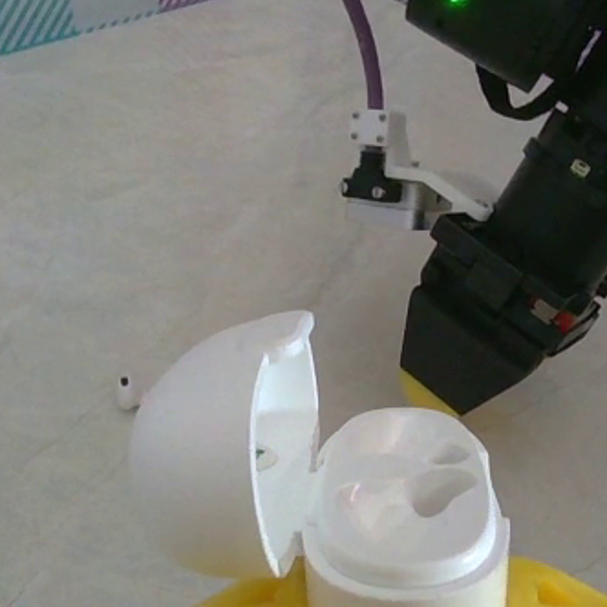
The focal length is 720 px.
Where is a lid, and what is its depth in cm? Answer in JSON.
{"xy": [225, 428], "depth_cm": 6.3}
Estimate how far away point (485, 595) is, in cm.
6.6
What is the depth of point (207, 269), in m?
0.41
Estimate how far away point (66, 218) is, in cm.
41.9
